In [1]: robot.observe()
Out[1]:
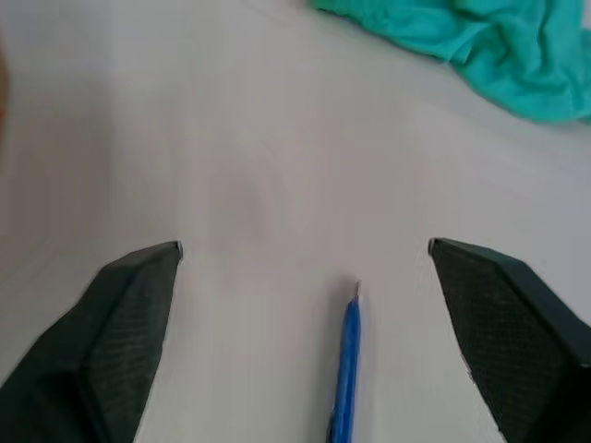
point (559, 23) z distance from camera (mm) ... 328
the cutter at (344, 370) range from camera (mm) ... 169
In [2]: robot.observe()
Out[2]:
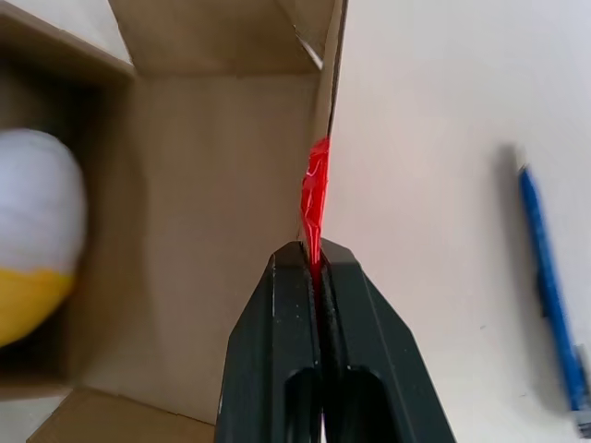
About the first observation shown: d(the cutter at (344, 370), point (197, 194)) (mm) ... 124
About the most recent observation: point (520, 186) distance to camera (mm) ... 184
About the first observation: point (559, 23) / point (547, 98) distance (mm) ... 71
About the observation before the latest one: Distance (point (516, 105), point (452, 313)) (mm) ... 317
